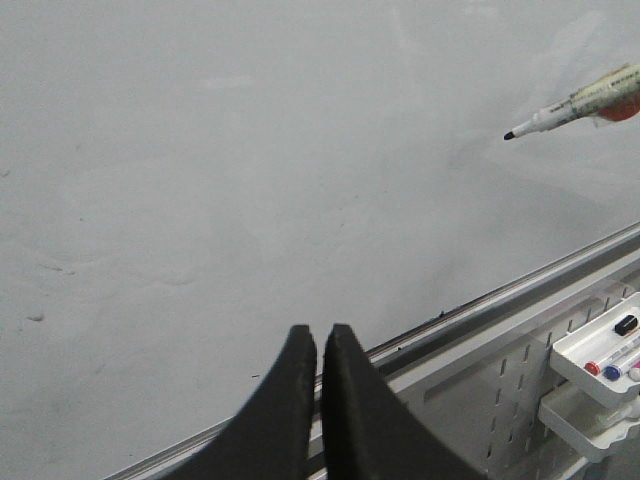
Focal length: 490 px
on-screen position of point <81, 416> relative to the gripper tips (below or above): below
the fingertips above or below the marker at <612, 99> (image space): below
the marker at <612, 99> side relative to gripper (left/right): right
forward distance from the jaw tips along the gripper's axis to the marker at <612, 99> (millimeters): 191
